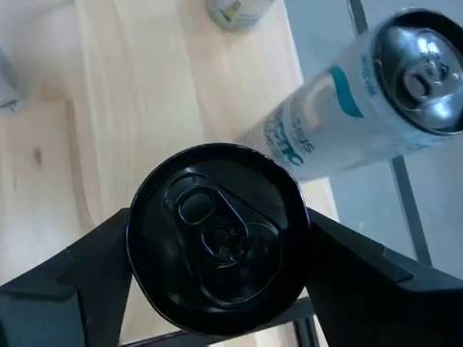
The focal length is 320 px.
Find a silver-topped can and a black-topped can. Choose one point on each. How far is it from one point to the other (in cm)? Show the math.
Silver-topped can: pixel (367, 87), depth ≈ 12.1 cm
Black-topped can: pixel (216, 236), depth ≈ 8.9 cm
Gap in the image plane ≈ 8.0 cm
Depth gap = 12.1 − 8.9 = 3.2 cm
Straight-line distance = √(gap in the image plane² + depth gap²) = √(8.0² + 3.2²) = 8.6 cm
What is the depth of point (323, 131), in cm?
15.1
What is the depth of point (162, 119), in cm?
26.1
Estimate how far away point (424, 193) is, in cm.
148.6
